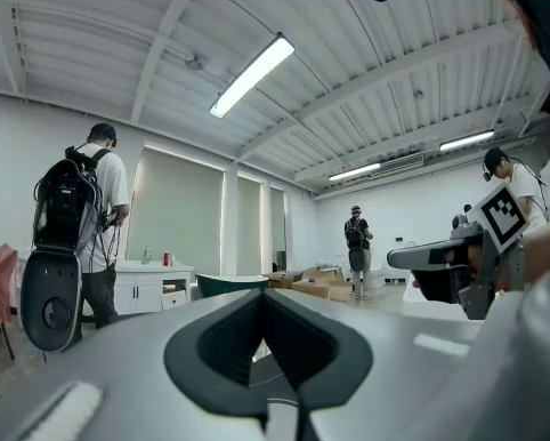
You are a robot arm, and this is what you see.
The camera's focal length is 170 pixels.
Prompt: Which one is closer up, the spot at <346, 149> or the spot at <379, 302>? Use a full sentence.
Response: The spot at <346, 149> and the spot at <379, 302> differ in depth, and the closer of them is the spot at <379, 302>.

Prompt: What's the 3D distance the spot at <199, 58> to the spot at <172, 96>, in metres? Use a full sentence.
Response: distance from the spot at <199, 58> to the spot at <172, 96> is roughly 0.96 m

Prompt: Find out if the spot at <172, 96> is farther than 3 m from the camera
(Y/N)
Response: N

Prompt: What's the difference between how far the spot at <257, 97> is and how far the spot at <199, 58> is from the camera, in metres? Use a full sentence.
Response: Relative to the camera, the spot at <257, 97> is deeper than the spot at <199, 58> by 0.88 m.

